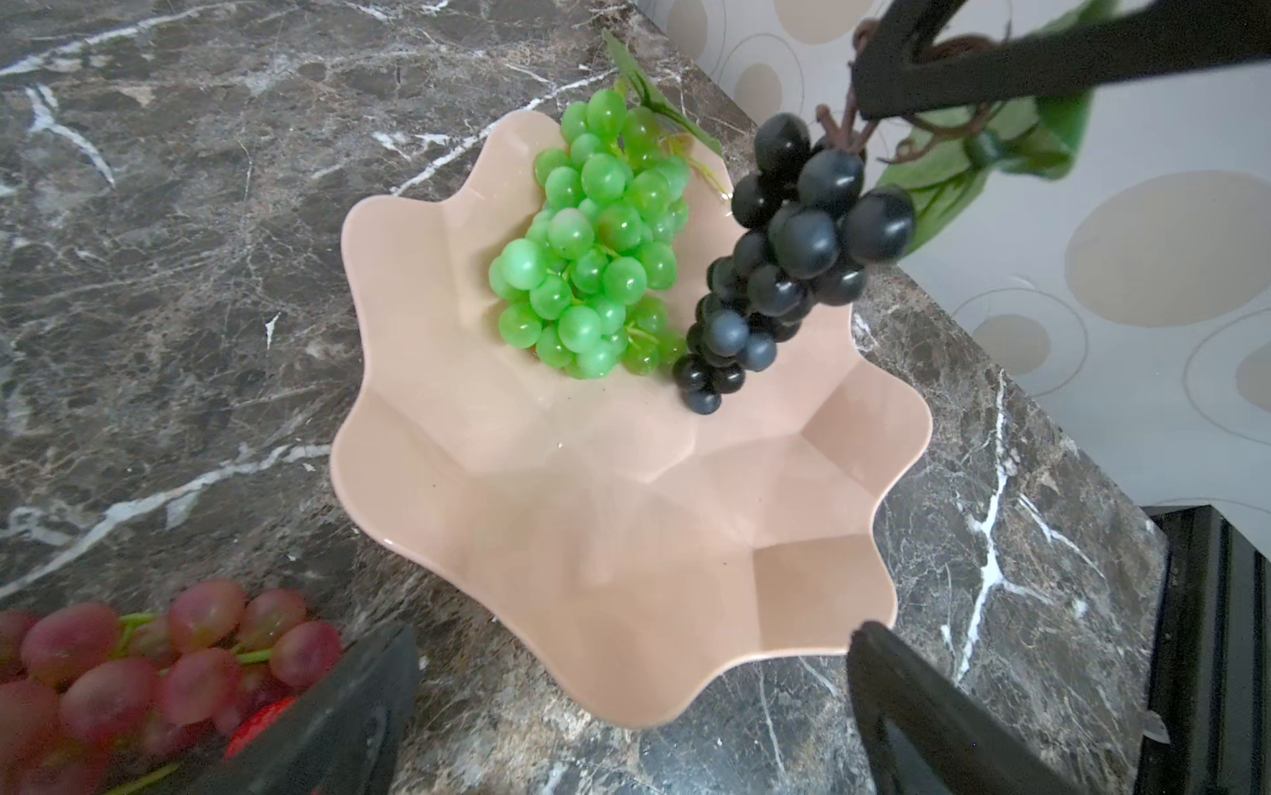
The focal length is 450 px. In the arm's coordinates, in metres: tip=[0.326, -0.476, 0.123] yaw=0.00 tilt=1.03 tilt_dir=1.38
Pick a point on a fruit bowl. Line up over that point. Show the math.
Fruit bowl: at (659, 539)
Spot straight below the gripper: (583, 661)
Gap right in the image ≈ 0.042 m
Gap up in the image ≈ 0.046 m
Image right, in the arm's axes = (cos(yaw), sin(yaw)) = (cos(0.00), sin(0.00)) = (1.000, 0.000)
Image up, in the arm's axes = (-sin(yaw), cos(yaw)) = (0.000, 1.000)
Move = gap right * image right + gap up * image up = 0.042 * (1.000, 0.000) + 0.046 * (0.000, 1.000) = (0.042, 0.046) m
New position = tip + move = (0.326, -0.476) + (0.042, 0.046) = (0.368, -0.430) m
Distance to move = sqrt(0.042^2 + 0.046^2) = 0.062 m
Lined up before moving (within 0.02 m)? 0.062 >= 0.02, so no
